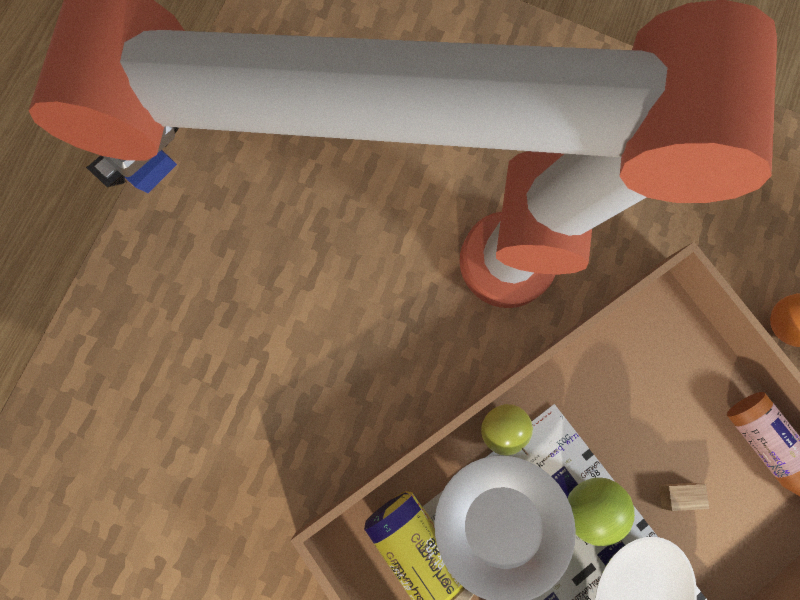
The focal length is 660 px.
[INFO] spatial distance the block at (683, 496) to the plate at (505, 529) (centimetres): 23.1
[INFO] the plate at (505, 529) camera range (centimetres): 75.0
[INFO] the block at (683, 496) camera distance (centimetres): 80.2
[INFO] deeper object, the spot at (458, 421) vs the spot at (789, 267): spot at (789, 267)
